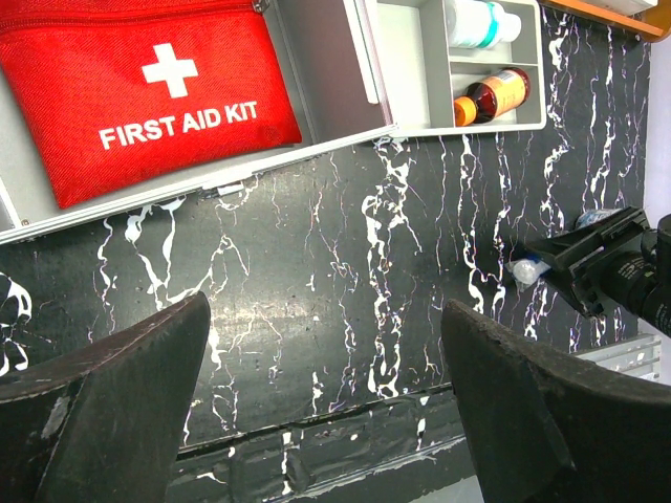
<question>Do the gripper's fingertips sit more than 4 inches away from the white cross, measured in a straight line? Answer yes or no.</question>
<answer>Yes</answer>
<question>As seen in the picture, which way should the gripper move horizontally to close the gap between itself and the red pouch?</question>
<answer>Left</answer>
